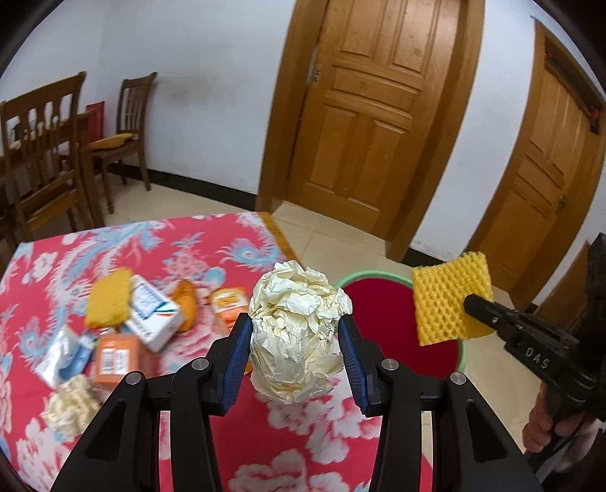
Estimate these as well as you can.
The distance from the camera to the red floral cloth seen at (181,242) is 13 in.
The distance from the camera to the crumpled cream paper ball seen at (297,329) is 4 in.
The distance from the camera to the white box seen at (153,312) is 7 in.
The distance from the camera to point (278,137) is 46 in.
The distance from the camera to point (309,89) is 47 in.
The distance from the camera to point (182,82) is 42 in.
